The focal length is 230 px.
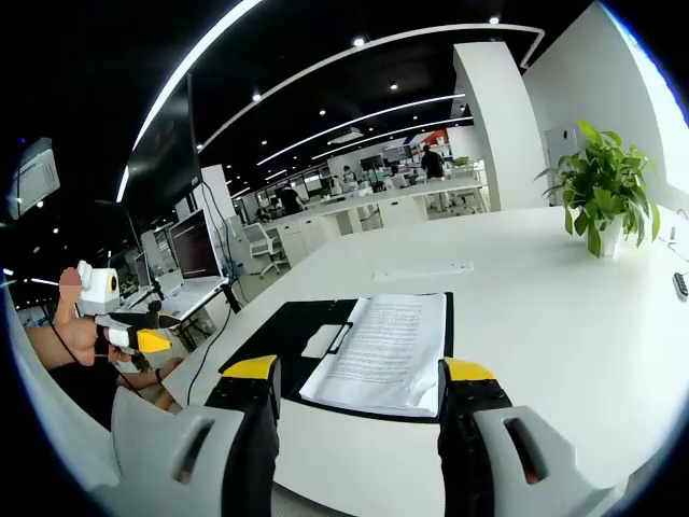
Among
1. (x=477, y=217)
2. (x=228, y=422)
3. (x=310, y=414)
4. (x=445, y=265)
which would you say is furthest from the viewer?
(x=477, y=217)

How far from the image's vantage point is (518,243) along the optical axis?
23.60 inches

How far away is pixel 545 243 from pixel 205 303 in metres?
1.067

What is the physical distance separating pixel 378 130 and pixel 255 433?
21.986 ft

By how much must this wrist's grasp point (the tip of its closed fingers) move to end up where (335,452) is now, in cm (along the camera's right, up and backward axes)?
(-2.8, -18.2, -9.2)

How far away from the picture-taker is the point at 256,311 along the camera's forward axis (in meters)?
0.684

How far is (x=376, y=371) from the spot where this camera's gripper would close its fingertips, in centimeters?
23.4

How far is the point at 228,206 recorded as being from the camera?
426.3cm

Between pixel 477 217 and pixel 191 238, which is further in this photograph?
pixel 477 217

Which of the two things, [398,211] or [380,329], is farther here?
[398,211]

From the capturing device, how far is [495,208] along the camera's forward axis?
2.499 metres

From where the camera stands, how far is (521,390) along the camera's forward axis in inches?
8.21

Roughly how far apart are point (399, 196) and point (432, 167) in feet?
7.660

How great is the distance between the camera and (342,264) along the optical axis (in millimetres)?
881

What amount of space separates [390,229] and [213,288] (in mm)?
877

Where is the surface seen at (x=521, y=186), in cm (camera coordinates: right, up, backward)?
(202.1, 92.5, -208.0)

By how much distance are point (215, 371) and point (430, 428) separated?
1.568 ft

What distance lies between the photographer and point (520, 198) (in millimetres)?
2145

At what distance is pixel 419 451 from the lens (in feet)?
0.630

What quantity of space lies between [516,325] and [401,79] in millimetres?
4608

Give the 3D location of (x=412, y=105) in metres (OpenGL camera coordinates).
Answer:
(1.380, 3.713, -4.259)

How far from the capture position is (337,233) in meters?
3.180

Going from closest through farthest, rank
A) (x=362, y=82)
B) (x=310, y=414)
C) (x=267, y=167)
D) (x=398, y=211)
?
(x=310, y=414) → (x=398, y=211) → (x=362, y=82) → (x=267, y=167)

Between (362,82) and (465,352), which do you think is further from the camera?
(362,82)

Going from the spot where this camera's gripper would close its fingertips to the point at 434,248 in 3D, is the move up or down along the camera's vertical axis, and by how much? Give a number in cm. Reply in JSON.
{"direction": "up", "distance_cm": 11.6}

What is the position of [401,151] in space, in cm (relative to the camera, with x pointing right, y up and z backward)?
(109.6, 261.1, -476.2)

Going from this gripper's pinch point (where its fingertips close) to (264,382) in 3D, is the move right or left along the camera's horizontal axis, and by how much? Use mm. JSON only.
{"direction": "left", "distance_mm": 55}
